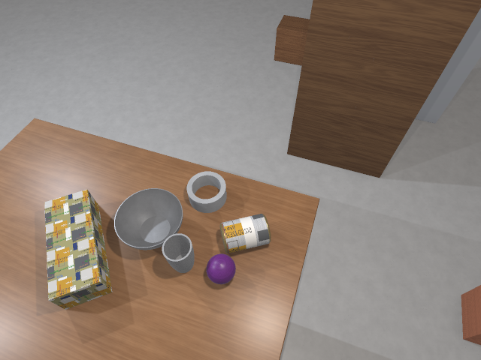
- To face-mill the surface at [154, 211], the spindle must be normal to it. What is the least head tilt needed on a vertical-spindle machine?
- 44 deg
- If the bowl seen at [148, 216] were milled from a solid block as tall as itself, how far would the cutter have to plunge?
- 67 mm
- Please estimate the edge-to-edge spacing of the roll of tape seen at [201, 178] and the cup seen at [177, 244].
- 113 mm
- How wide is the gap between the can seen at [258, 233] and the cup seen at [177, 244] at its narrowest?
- 70 mm
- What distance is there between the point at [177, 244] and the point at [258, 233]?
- 188 mm
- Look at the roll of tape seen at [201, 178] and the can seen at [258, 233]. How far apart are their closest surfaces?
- 62 mm
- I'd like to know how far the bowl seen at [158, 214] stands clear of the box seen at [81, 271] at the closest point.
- 46 mm
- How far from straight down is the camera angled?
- 36 deg
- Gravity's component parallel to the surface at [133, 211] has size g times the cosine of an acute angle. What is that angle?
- 35 deg
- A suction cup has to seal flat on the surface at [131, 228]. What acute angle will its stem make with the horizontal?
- 42 deg
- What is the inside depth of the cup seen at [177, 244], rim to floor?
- 89 mm
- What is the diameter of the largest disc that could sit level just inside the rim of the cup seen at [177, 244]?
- 57 mm
